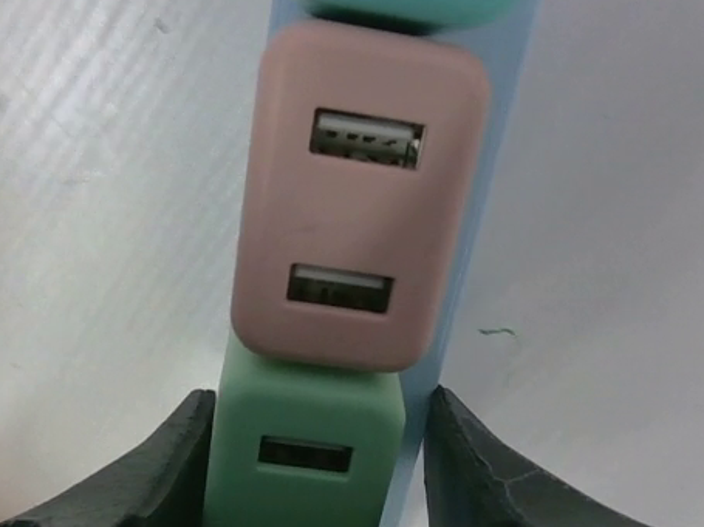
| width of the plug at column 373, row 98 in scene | 0.026 metres |
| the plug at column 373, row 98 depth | 0.075 metres |
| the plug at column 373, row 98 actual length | 0.041 metres |
